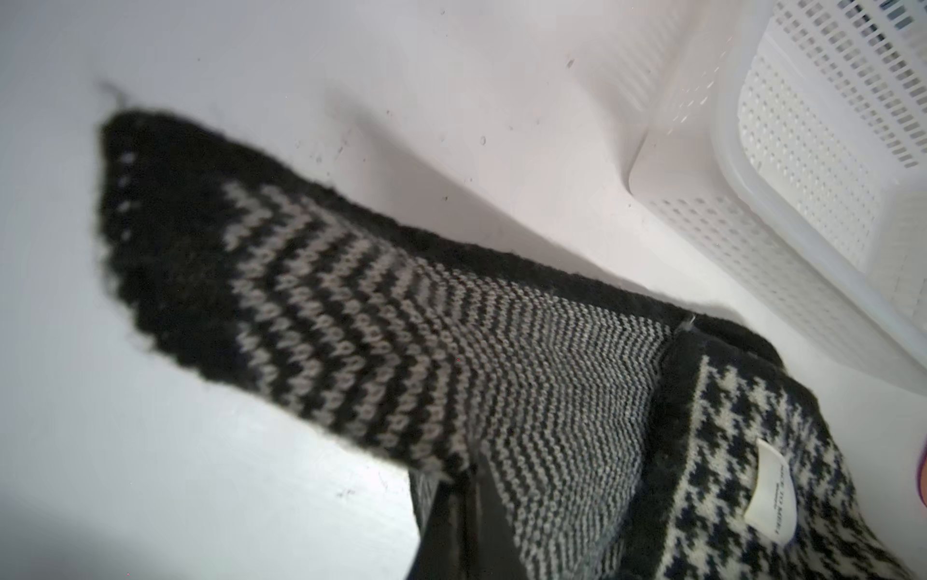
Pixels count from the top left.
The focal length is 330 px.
Query: Please give the three-axis offset from the jaws to the basket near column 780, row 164.
Options: 29.0 cm to the right, 4.6 cm up, 24.6 cm forward | 29.0 cm to the left, 4.6 cm down, 24.6 cm forward | 29.0 cm to the right, 4.6 cm down, 24.6 cm forward | 29.0 cm to the left, 4.6 cm up, 24.6 cm forward
Result: 29.0 cm to the right, 4.6 cm up, 24.6 cm forward
